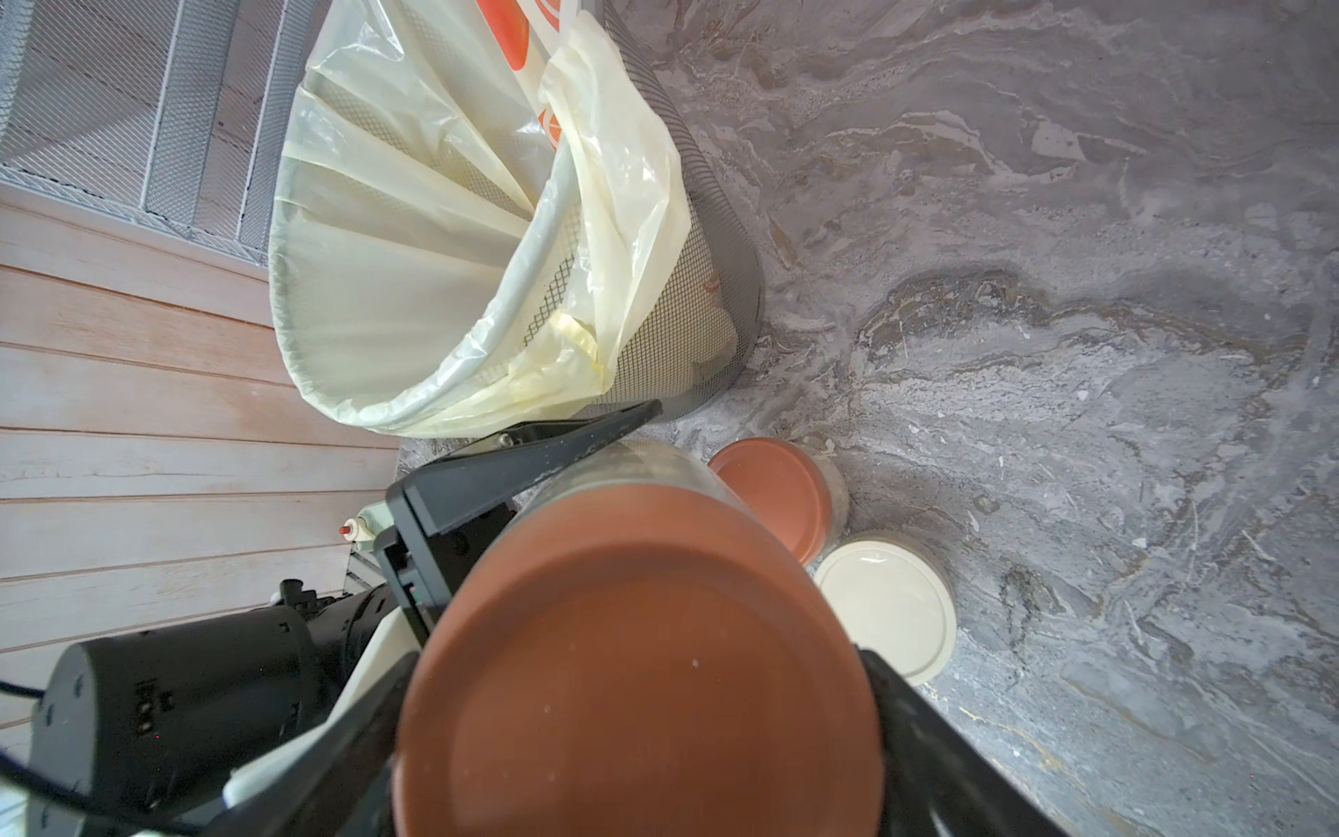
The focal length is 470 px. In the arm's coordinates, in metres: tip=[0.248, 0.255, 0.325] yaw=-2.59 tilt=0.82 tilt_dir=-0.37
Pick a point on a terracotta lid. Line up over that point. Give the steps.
Terracotta lid: at (637, 667)
Going straight down, the gripper lands at: (645, 679)
Gap right in the picture ≈ 0.013 m
Gap up in the picture ≈ 0.011 m
Picture right, in the arm's axes = (cos(yaw), sin(yaw)) = (cos(-2.59), sin(-2.59)) = (-0.852, -0.524)
Picture up, in the arm's axes = (-sin(yaw), cos(yaw)) = (0.524, -0.852)
Move = gap right · picture right + gap up · picture up = 0.013 · (-0.852, -0.524) + 0.011 · (0.524, -0.852) = (-0.005, -0.016) m
New position = tip + move = (0.248, 0.255) + (-0.005, -0.016) = (0.243, 0.239) m
Distance to move = √((-0.005)² + (-0.016)²) = 0.017 m
Lined up to begin with (within 0.02 m)? 0.017 < 0.02, so yes
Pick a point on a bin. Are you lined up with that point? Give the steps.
Bin: at (717, 340)
Going straight down, the gripper lands at: (645, 679)
Gap right in the picture ≈ -0.095 m, after correcting for the viewing angle (in raw pixels, the point is right of the landing spot)
Gap up in the picture ≈ 0.150 m
Picture right, in the arm's axes = (cos(yaw), sin(yaw)) = (cos(-2.59), sin(-2.59)) = (-0.852, -0.524)
Picture up, in the arm's axes = (-sin(yaw), cos(yaw)) = (0.524, -0.852)
Move = gap right · picture right + gap up · picture up = -0.095 · (-0.852, -0.524) + 0.150 · (0.524, -0.852) = (0.160, -0.078) m
New position = tip + move = (0.248, 0.255) + (0.160, -0.078) = (0.408, 0.177) m
Distance to move = √(0.160² + (-0.078)²) = 0.178 m
Lined up (within 0.02 m)? 0.178 ≥ 0.02, so no
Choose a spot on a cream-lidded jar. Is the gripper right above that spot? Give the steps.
Cream-lidded jar: at (884, 605)
Going straight down, the gripper lands at: (645, 679)
Gap right in the picture ≈ 0.017 m
Gap up in the picture ≈ -0.027 m, after correcting for the viewing angle (in raw pixels, the point is above the landing spot)
Picture right, in the arm's axes = (cos(yaw), sin(yaw)) = (cos(-2.59), sin(-2.59)) = (-0.852, -0.524)
Picture up, in the arm's axes = (-sin(yaw), cos(yaw)) = (0.524, -0.852)
Move = gap right · picture right + gap up · picture up = 0.017 · (-0.852, -0.524) + (-0.027) · (0.524, -0.852) = (-0.029, 0.014) m
New position = tip + move = (0.248, 0.255) + (-0.029, 0.014) = (0.219, 0.269) m
Distance to move = √((-0.029)² + 0.014²) = 0.032 m
Lined up (within 0.02 m)? 0.032 ≥ 0.02, so no
